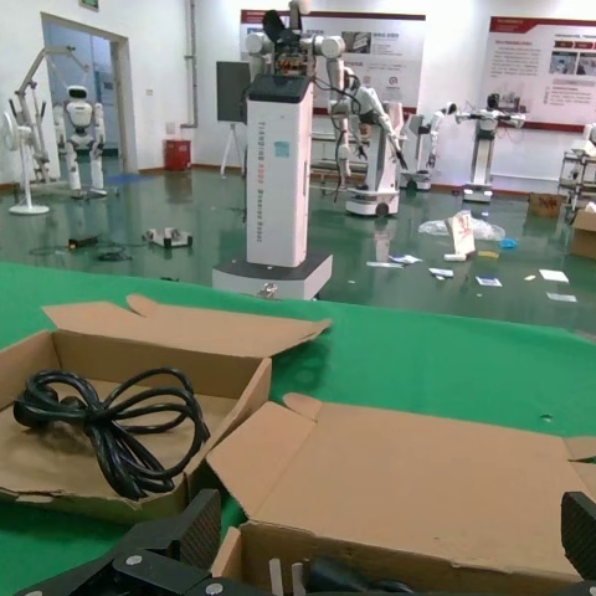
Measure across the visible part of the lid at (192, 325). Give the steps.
True span ≈ 31.4 cm
Opposite edges: (45, 306), (307, 341)
Apparent span = √((307 − 45)² + (341 − 306)²) = 264 px
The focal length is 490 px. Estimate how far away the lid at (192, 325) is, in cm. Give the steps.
Distance = focal length × true span / apparent span = 490 × 31.4 / 264 = 58.3 cm
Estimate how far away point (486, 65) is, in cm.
620.8
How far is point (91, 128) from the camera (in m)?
5.40
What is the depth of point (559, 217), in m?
6.03
